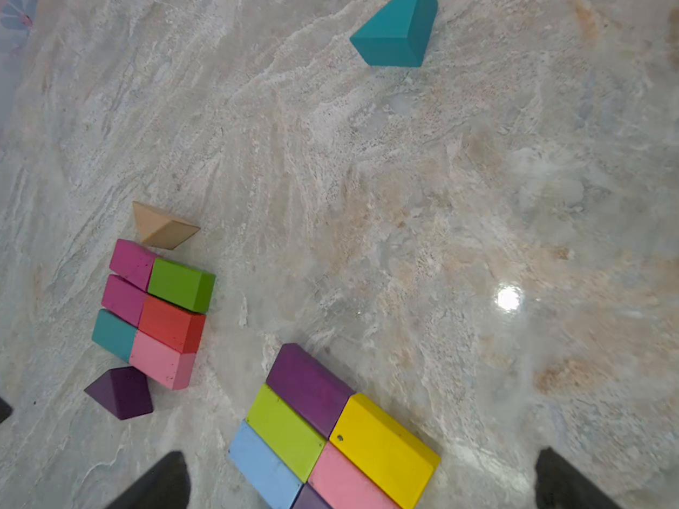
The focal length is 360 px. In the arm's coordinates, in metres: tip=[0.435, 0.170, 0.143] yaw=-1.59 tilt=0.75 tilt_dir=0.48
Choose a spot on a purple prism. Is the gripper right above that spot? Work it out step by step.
Purple prism: pixel (121, 394)
Spot straight below the gripper: (459, 395)
Offset right in the picture ≈ -0.273 m
Offset up in the picture ≈ -0.016 m
Picture right, in the arm's axes = (cos(yaw), sin(yaw)) = (cos(-1.59), sin(-1.59)) = (-0.019, -1.000)
Picture up, in the arm's axes = (-sin(yaw), cos(yaw)) = (1.000, -0.019)
Move = offset right × picture right + offset up × picture up = -0.273 × (-0.019, -1.000) + (-0.016) × (1.000, -0.019) = (-0.011, 0.273) m
Target = tip + move = (0.435, 0.170) + (-0.011, 0.273) = (0.424, 0.443) m
Distance to move = √((-0.011)² + 0.273²) = 0.273 m
Lined up (within 0.02 m)? 0.273 ≥ 0.02, so no
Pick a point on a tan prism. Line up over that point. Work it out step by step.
Tan prism: pixel (164, 226)
Spot straight below the gripper: (459, 395)
Offset right in the picture ≈ -0.229 m
Offset up in the picture ≈ 0.111 m
Picture right, in the arm's axes = (cos(yaw), sin(yaw)) = (cos(-1.59), sin(-1.59)) = (-0.019, -1.000)
Picture up, in the arm's axes = (-sin(yaw), cos(yaw)) = (1.000, -0.019)
Move = offset right × picture right + offset up × picture up = -0.229 × (-0.019, -1.000) + 0.111 × (1.000, -0.019) = (0.115, 0.227) m
Target = tip + move = (0.435, 0.170) + (0.115, 0.227) = (0.550, 0.397) m
Distance to move = √(0.115² + 0.227²) = 0.254 m
Already lined up (within 0.02 m)? 0.254 ≥ 0.02, so no
